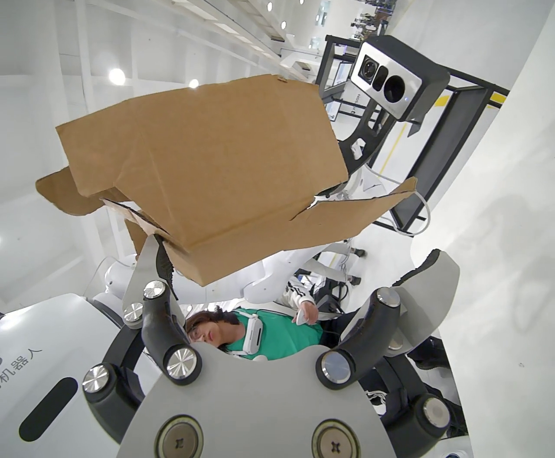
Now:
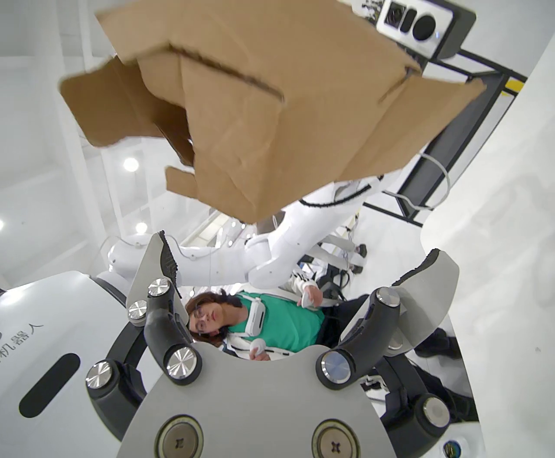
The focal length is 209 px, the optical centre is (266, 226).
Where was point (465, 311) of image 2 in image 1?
[453, 327]
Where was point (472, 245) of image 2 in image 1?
[458, 261]
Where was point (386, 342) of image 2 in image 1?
on the gripper
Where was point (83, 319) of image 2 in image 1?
[80, 343]
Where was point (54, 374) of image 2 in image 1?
[52, 398]
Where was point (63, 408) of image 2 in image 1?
[62, 431]
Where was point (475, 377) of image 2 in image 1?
[463, 393]
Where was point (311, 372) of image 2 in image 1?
on the gripper
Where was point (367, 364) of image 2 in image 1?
on the gripper
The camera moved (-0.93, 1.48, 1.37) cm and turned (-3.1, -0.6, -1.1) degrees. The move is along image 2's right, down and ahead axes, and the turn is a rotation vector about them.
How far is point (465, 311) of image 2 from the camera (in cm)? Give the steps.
Same point in image 1: (453, 327)
Lens distortion: too large to triangulate
Depth ≈ 25.3 cm
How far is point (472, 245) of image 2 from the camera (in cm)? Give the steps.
Same point in image 1: (458, 261)
Lens distortion: too large to triangulate
Depth ≈ 28.0 cm
